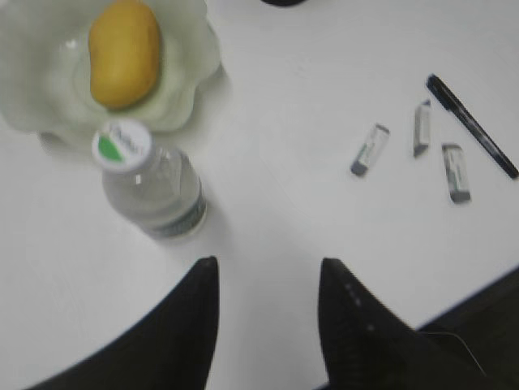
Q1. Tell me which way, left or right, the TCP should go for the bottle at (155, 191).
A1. left

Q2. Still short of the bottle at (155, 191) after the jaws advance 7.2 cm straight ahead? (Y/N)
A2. Y

